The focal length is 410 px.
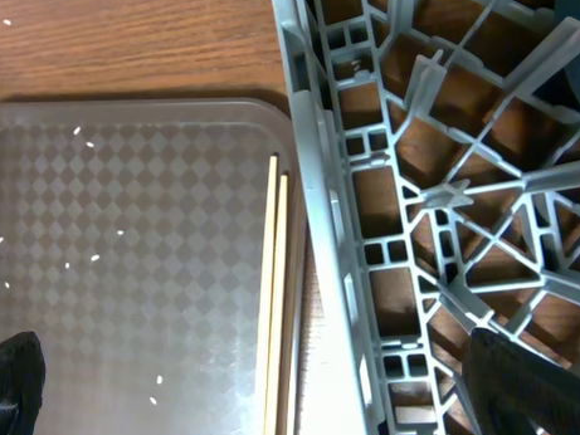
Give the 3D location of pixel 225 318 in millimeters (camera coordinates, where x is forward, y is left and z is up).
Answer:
(282, 45, -70)

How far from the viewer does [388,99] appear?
0.803 ft

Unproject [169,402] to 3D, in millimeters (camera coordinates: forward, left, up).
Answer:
(291, 88, -135)

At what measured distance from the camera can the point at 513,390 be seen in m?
0.08

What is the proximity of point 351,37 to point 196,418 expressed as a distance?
27.7cm

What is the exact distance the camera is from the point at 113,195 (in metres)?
0.30

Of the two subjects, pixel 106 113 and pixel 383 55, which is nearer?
pixel 383 55

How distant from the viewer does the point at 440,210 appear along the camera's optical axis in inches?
9.53

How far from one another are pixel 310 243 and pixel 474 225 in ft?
0.32

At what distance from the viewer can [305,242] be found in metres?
0.27

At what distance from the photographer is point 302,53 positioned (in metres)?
0.18

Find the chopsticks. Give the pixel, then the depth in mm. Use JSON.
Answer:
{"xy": [277, 293], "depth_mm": 273}

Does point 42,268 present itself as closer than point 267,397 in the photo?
No

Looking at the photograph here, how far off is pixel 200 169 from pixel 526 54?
211 mm

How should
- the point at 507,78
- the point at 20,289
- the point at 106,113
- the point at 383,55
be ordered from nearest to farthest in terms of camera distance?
the point at 507,78 → the point at 383,55 → the point at 106,113 → the point at 20,289

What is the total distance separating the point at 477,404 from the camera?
9.0 cm

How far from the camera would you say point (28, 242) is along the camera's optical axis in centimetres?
31.7

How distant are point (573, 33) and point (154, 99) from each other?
24.6 centimetres
